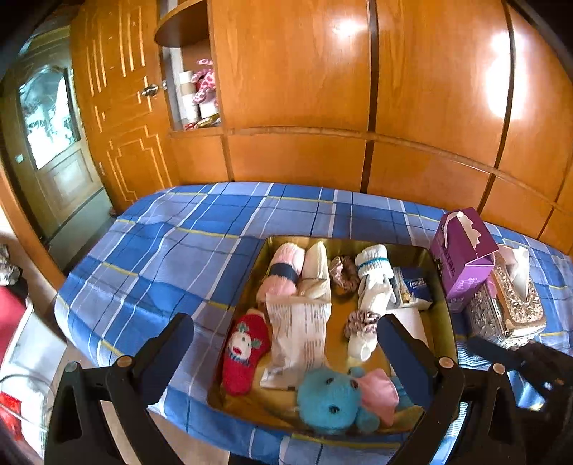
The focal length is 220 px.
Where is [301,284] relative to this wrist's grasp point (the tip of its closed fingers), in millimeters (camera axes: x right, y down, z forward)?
(25, 16, 194)

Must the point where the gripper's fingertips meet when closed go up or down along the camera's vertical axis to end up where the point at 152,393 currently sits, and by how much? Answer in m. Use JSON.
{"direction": "down", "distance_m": 0.020}

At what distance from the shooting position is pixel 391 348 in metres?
0.088

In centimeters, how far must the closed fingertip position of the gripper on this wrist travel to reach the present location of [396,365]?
7.4

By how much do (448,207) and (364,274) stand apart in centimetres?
43.5

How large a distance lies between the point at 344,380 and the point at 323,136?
51.2 centimetres

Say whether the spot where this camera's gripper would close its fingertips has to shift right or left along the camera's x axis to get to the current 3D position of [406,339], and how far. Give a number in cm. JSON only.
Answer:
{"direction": "right", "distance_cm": 5.4}

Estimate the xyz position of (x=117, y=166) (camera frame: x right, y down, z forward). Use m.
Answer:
(-1.183, -0.595, 1.150)

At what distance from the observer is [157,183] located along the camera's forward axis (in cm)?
118.2

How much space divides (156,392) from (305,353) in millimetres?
194

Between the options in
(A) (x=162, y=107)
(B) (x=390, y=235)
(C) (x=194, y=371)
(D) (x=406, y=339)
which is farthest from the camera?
(A) (x=162, y=107)

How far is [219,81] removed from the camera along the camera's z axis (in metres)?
0.432

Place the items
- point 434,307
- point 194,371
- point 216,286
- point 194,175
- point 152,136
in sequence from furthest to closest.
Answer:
point 152,136 > point 194,175 > point 216,286 > point 434,307 > point 194,371

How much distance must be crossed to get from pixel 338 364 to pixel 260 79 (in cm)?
59.8

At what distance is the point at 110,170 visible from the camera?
3.909ft

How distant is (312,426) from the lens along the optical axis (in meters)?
0.162

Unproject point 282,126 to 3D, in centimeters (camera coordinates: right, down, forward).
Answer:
(-0.4, -31.1, 49.5)

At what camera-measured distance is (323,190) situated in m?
0.552

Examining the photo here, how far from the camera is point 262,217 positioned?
1.599 ft

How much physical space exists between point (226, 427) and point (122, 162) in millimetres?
1617

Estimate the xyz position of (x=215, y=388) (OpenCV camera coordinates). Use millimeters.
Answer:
(-76, 153, 200)

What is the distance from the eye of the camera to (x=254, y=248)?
419 mm

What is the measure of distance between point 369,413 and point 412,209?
481mm

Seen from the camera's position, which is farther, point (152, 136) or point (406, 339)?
point (152, 136)

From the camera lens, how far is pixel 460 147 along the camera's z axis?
0.378 meters

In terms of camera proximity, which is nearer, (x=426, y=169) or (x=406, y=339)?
(x=406, y=339)

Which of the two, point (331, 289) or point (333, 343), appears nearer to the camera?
point (333, 343)
